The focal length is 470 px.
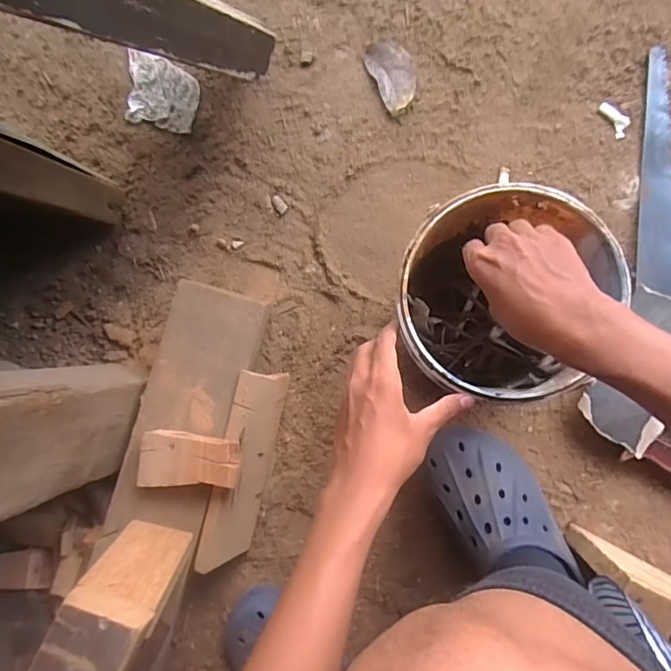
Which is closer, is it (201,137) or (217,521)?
(217,521)

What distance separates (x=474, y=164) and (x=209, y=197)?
34.1 centimetres

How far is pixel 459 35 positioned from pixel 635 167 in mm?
263

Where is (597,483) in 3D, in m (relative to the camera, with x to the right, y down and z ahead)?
(0.304, 0.172, 0.550)

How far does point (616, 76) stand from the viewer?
1.838 ft

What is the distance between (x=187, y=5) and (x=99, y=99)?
0.303m

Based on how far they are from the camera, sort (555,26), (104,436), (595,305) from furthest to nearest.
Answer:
(555,26)
(104,436)
(595,305)

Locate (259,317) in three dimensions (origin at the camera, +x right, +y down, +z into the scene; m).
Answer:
(-0.086, -0.021, 0.535)

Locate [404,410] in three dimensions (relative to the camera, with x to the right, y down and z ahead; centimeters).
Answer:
(5.3, 5.8, 36.6)

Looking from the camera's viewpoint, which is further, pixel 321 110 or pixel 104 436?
pixel 321 110

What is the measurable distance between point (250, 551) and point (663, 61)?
0.766m

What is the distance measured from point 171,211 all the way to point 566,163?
50.2cm

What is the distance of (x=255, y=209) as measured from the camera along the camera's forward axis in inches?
24.30

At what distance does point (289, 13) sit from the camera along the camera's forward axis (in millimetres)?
615

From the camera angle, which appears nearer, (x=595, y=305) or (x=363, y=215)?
(x=595, y=305)

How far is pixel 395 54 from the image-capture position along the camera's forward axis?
595mm

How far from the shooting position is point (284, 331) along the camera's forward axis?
1.984 feet

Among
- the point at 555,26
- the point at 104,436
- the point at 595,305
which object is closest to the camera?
the point at 595,305

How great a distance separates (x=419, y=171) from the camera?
591 mm

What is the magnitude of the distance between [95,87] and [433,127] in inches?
18.10

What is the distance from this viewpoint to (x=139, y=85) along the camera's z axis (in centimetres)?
63.0

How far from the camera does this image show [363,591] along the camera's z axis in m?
0.566

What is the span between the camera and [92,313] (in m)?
0.642
